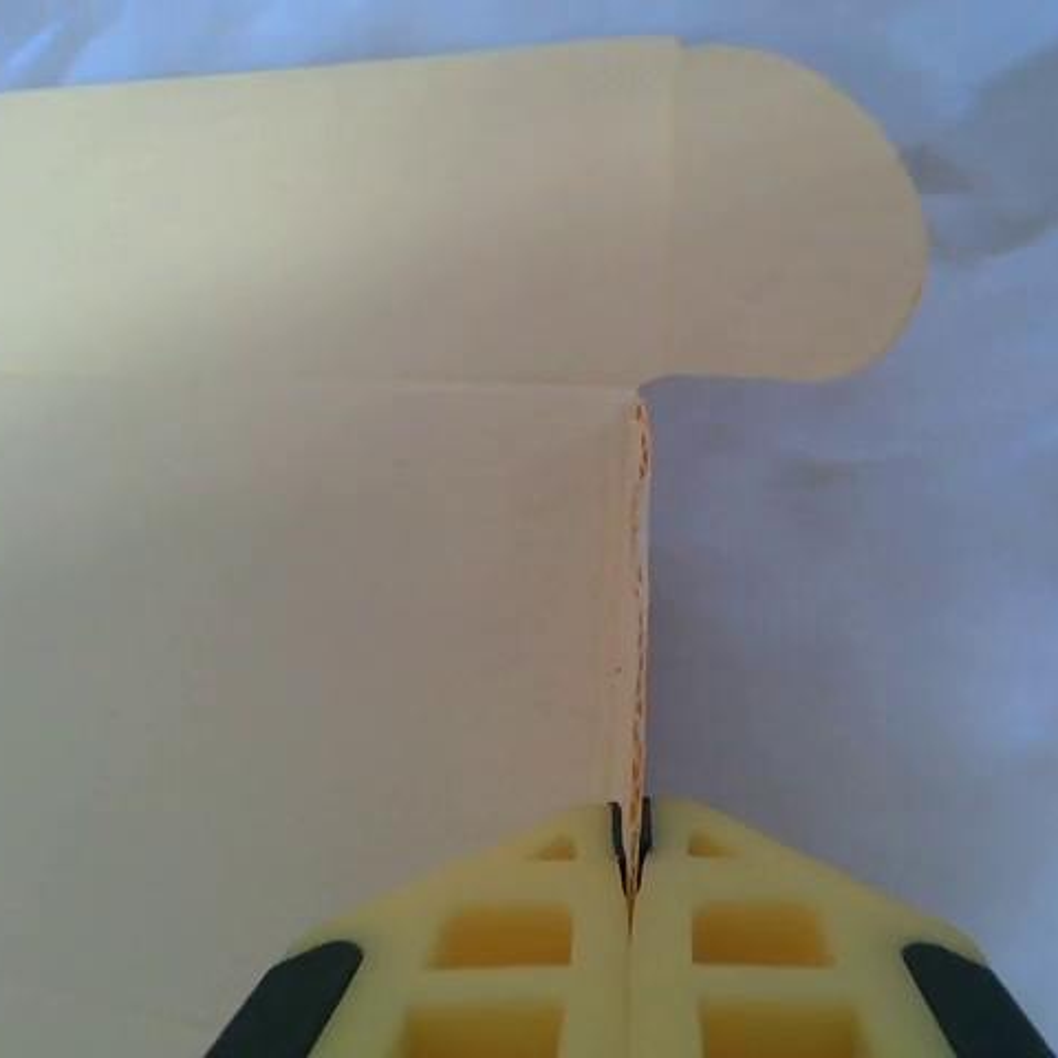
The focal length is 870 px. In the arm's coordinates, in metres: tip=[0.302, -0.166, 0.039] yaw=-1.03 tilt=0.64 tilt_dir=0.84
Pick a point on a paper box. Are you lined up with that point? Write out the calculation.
Paper box: at (265, 618)
Spot straight below the gripper: (676, 811)
Offset right in the image ≈ -0.064 m
Offset up in the image ≈ 0.028 m
Image right, in the arm's axes = (cos(yaw), sin(yaw)) = (cos(-1.03), sin(-1.03)) = (0.515, -0.857)
Image up, in the arm's axes = (-sin(yaw), cos(yaw)) = (0.857, 0.515)
Move = offset right × image right + offset up × image up = -0.064 × (0.515, -0.857) + 0.028 × (0.857, 0.515) = (-0.009, 0.069) m
New position = tip + move = (0.302, -0.166) + (-0.009, 0.069) = (0.293, -0.097) m
Distance to move = √((-0.009)² + 0.069²) = 0.070 m
Lined up (within 0.02 m)? 0.070 ≥ 0.02, so no
